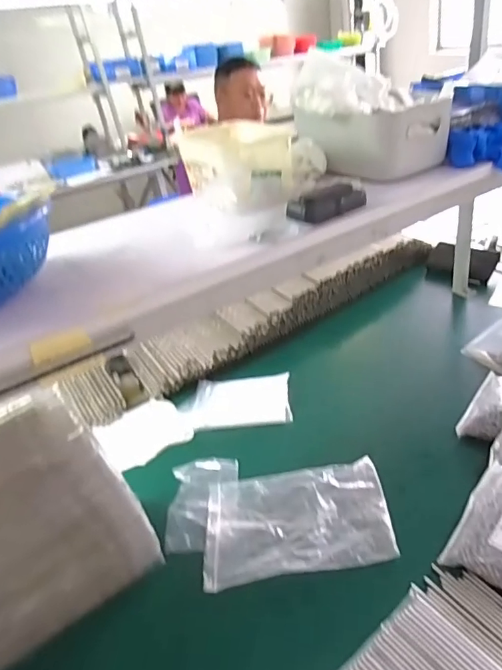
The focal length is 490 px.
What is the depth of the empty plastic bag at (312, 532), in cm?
81.7
